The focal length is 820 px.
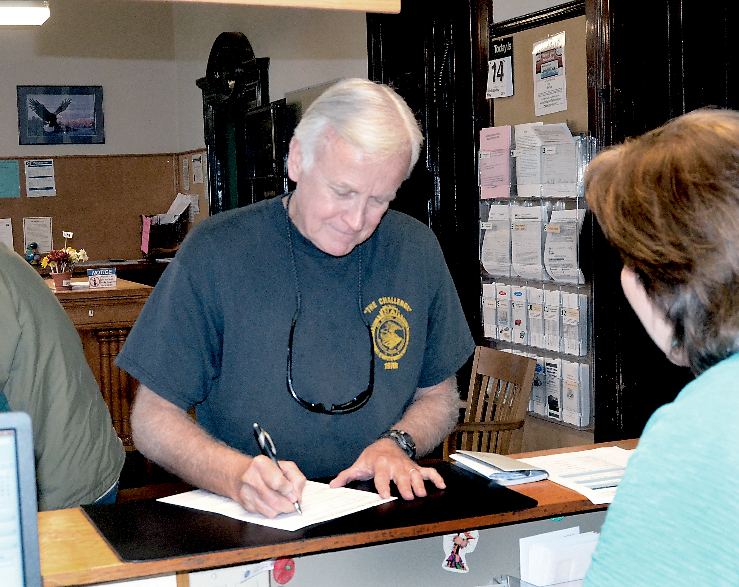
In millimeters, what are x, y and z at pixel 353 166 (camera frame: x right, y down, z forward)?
(-33, -254, 1640)

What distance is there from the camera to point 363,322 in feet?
5.93

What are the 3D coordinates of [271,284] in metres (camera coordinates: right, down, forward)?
(-0.21, -0.02, 1.77)

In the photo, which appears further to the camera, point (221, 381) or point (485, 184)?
point (485, 184)

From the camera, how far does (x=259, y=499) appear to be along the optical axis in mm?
1422

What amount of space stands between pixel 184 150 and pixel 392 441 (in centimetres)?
765

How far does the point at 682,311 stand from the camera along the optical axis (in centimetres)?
94

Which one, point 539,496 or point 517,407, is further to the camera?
point 517,407

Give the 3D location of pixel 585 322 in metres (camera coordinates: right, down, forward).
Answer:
(0.88, 0.12, 3.36)

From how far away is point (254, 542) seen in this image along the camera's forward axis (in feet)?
4.28

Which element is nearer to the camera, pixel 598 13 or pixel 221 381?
pixel 221 381

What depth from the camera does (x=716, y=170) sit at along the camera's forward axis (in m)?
0.90

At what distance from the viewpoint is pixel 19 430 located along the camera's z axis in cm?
102

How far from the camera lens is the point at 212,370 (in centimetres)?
173

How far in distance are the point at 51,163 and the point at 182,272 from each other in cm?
759

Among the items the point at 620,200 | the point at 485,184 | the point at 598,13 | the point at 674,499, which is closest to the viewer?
the point at 674,499

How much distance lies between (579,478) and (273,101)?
209 inches

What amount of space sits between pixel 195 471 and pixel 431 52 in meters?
3.01

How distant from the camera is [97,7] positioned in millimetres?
8688

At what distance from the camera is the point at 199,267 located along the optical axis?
67.7 inches

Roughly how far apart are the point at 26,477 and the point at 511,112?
307 cm

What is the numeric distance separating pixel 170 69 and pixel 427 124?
5.72 meters

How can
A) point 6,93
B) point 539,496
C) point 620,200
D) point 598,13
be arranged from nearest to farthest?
point 620,200
point 539,496
point 598,13
point 6,93
